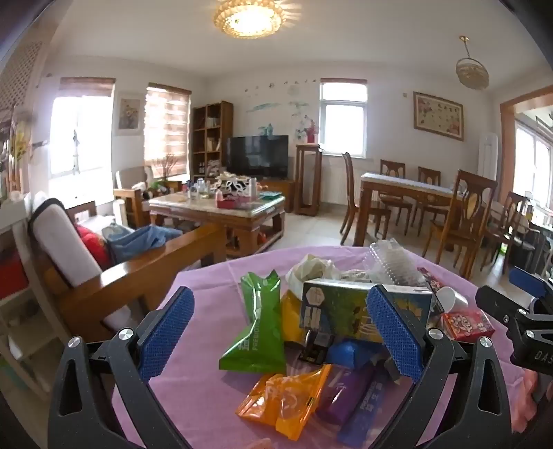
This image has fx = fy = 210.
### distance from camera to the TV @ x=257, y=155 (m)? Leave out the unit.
3.53

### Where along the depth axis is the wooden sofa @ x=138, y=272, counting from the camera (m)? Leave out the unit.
0.60

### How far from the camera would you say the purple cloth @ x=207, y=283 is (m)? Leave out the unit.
0.32

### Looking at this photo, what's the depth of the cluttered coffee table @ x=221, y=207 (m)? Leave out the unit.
1.81

